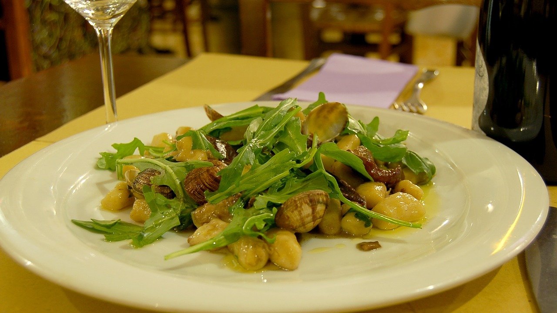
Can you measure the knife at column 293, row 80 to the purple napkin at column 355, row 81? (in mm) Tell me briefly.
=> It's about 60 mm.
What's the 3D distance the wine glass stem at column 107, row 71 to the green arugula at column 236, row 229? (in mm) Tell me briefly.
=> approx 228 mm
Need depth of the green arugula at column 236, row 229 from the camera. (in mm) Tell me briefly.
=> Approximately 463 mm.
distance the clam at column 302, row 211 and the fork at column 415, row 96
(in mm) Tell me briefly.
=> About 303 mm.
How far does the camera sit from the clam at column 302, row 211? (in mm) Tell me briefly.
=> 469 mm from the camera.
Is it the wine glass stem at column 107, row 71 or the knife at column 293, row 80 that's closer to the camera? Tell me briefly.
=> It's the wine glass stem.
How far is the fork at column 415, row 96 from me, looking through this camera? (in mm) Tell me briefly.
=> Roughly 739 mm from the viewpoint.
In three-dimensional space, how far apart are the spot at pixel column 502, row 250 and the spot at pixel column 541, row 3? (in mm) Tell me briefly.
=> Roughly 200 mm.
